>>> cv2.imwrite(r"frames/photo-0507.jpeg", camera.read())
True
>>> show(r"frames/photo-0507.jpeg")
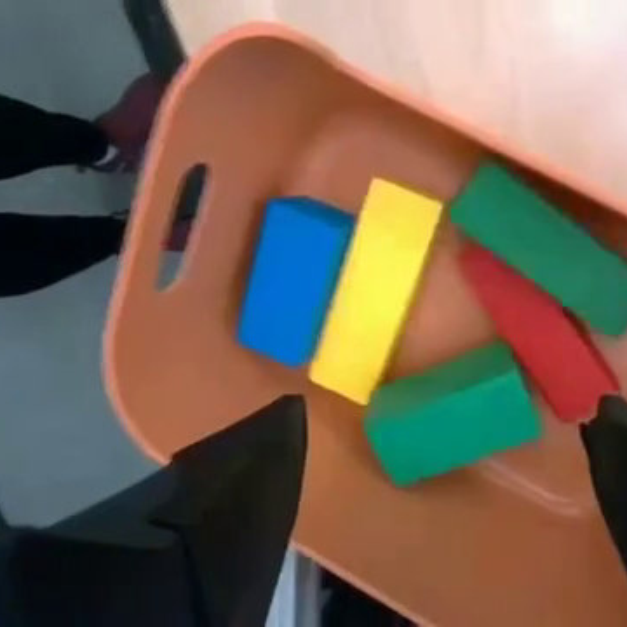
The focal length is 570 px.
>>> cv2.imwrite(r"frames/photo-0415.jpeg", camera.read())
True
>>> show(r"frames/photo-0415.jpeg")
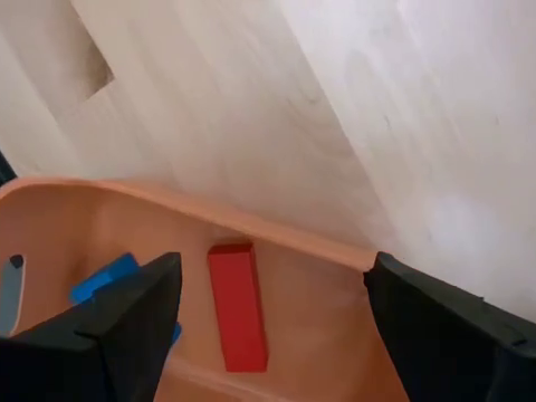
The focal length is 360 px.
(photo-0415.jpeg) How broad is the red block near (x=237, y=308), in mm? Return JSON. {"answer_mm": 26}
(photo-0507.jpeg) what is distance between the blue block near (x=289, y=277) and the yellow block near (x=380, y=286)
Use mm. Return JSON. {"answer_mm": 35}
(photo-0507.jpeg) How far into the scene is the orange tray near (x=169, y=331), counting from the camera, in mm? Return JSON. {"answer_mm": 206}
